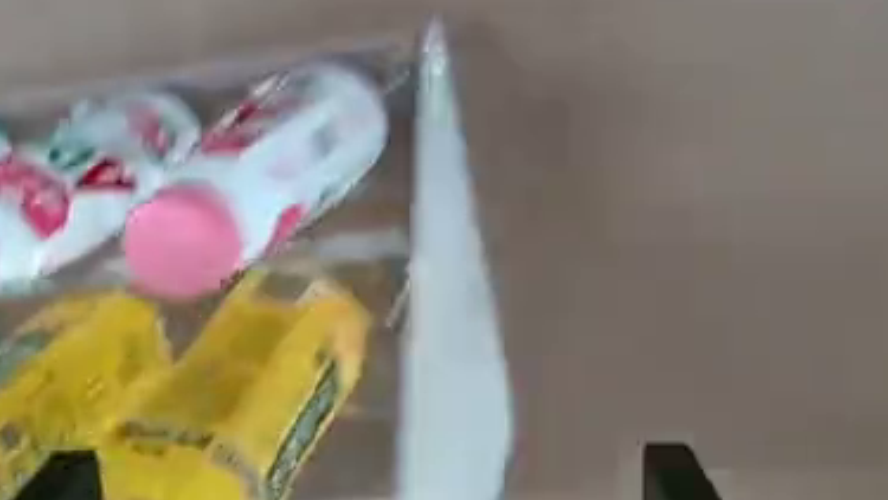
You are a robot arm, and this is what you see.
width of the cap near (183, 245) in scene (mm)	41
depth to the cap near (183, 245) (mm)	325
